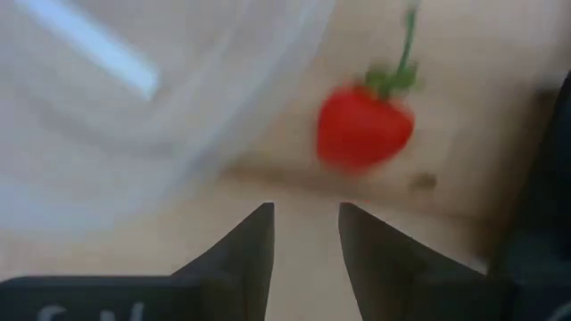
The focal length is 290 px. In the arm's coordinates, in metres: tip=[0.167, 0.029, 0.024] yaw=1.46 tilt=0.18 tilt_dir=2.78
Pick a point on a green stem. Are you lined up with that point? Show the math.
Green stem: pixel (406, 52)
Spot straight below the gripper: (300, 183)
Gap right in the image: about 0.051 m
Gap up in the image: about 0.065 m
Image right, in the arm's axes = (cos(yaw), sin(yaw)) = (cos(1.46), sin(1.46)) = (0.111, 0.994)
Image up, in the arm's axes = (-sin(yaw), cos(yaw)) = (-0.994, 0.111)
Move = gap right * image right + gap up * image up = 0.051 * (0.111, 0.994) + 0.065 * (-0.994, 0.111) = (-0.059, 0.058) m
Target = tip + move = (0.167, 0.029) + (-0.059, 0.058) = (0.108, 0.087) m
Distance to move = sqrt((-0.059)^2 + 0.058^2) = 0.083 m
Lined up (within 0.02 m)? 0.083 >= 0.02, so no
